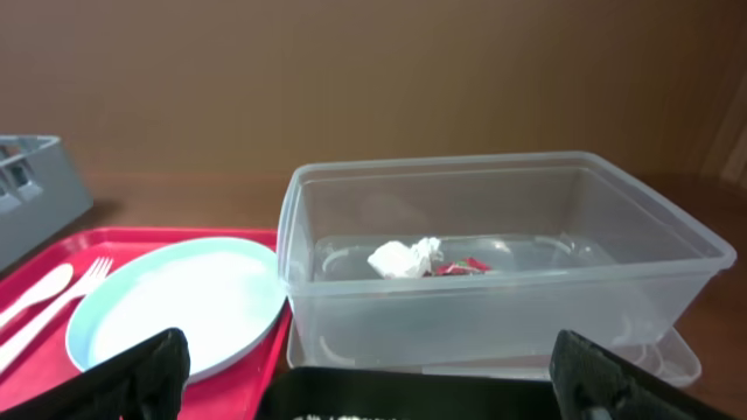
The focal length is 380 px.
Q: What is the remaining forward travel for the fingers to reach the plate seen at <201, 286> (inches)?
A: 9.3 inches.
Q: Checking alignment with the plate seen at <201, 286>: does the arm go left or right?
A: Left, that's it.
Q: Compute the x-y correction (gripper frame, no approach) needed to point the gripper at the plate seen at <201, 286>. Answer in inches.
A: It's 6.7 inches to the left and 6.1 inches down in the gripper's frame.
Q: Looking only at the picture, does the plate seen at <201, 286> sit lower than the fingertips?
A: No.
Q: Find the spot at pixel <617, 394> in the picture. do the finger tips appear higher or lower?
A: In the picture, the finger tips appear higher than the spot at pixel <617, 394>.
